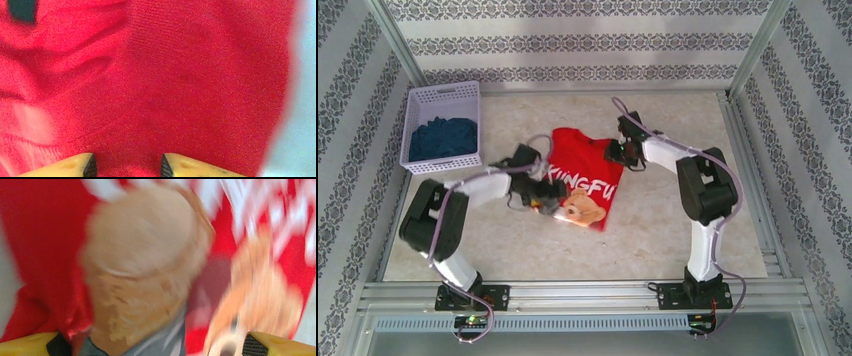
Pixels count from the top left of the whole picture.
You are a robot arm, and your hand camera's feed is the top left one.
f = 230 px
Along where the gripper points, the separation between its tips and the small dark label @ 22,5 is 2.1 inches.
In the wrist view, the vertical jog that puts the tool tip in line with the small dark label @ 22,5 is 2.1 inches up.
